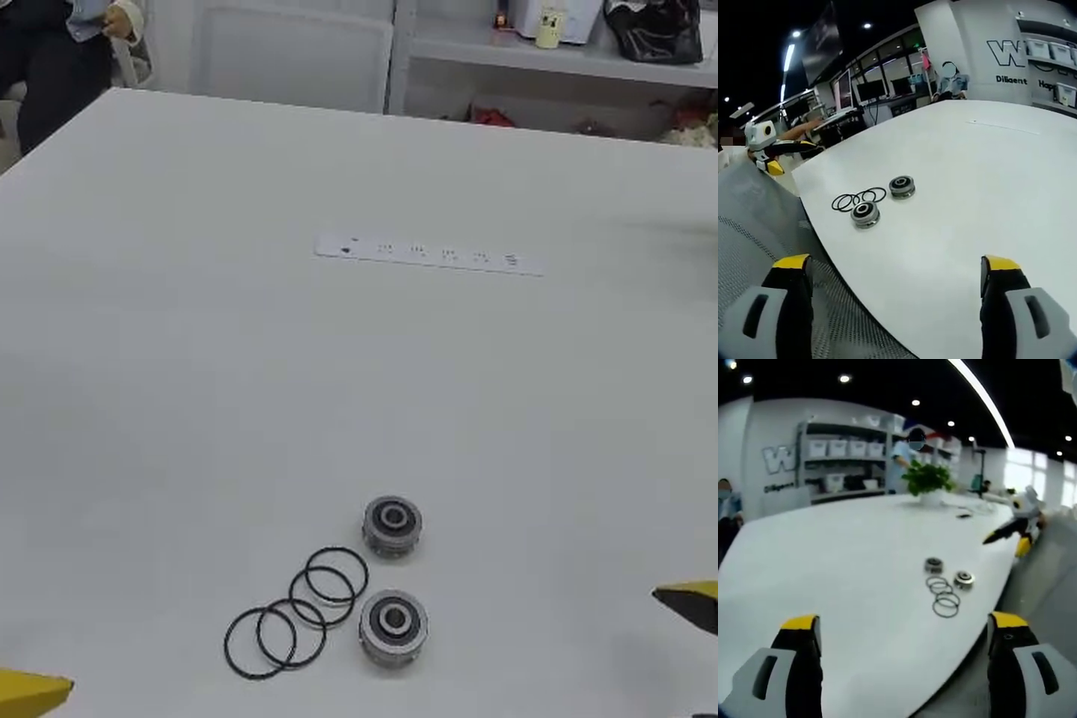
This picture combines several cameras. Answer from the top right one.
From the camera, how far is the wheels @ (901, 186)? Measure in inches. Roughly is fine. The wheels @ (901, 186) sits about 10 inches away.
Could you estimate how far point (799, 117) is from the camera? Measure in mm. Point (799, 117) sits about 3125 millimeters away.
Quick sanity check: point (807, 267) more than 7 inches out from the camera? no
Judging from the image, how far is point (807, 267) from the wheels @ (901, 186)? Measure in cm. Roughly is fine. Roughly 19 centimeters in a straight line.
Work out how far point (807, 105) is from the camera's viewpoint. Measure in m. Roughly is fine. Depth: 3.06 meters.
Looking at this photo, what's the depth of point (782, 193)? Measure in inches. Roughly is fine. About 12 inches.
